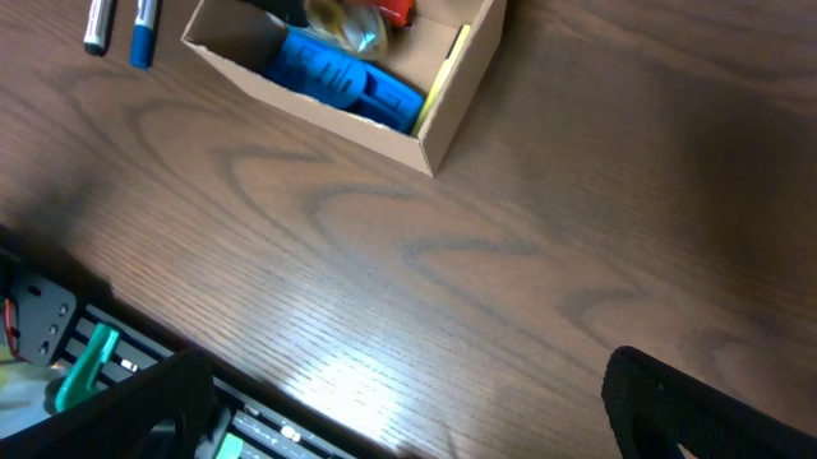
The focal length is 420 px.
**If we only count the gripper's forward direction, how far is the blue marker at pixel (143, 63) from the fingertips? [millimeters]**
353

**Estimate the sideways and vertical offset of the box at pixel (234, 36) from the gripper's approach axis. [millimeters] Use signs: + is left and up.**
140, 74

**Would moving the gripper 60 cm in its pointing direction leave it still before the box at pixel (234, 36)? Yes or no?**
no

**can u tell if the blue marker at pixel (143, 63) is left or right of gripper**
left

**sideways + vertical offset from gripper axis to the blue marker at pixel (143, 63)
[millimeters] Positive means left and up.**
255, 52

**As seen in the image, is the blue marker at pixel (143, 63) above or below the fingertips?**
above

